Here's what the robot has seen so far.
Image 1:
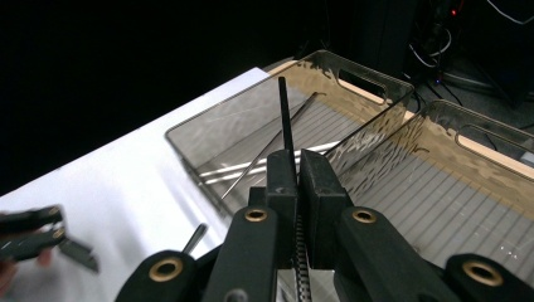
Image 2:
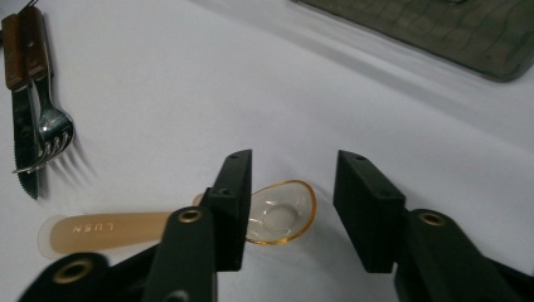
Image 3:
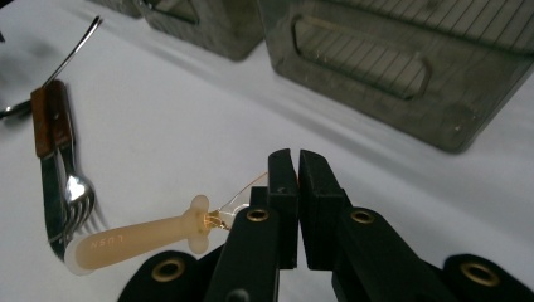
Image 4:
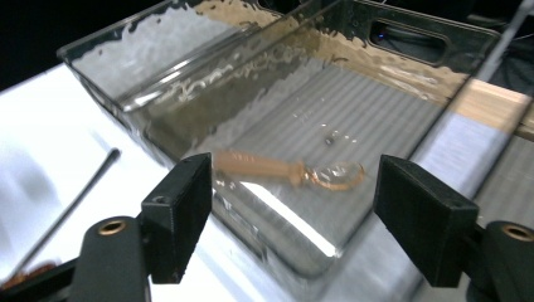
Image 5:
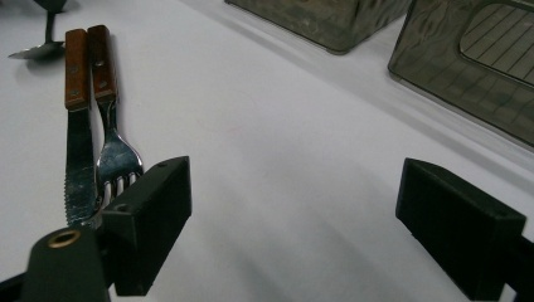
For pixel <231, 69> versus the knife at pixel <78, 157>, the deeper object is pixel <231, 69>.
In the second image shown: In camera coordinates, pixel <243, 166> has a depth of 3.5 in.
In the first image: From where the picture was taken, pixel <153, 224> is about 12.7 in away.
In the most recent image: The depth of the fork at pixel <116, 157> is 6.0 in.
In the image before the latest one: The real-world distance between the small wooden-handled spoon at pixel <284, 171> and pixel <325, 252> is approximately 3.1 in.
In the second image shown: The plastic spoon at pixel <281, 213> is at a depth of 4.9 in.
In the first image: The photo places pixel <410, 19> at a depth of 43.3 in.
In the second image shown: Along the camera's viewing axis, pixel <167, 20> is 8.4 in out.
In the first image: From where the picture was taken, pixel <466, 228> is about 10.6 in away.
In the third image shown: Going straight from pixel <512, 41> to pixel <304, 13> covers 3.8 in.
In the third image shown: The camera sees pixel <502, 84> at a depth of 4.5 in.
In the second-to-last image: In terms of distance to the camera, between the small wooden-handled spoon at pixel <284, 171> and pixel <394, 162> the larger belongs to the small wooden-handled spoon at pixel <284, 171>.
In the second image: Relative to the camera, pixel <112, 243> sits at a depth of 5.0 in.
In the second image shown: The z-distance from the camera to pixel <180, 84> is 7.0 in.
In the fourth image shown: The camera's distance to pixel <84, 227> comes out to 9.4 in.
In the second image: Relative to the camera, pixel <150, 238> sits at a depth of 4.9 in.
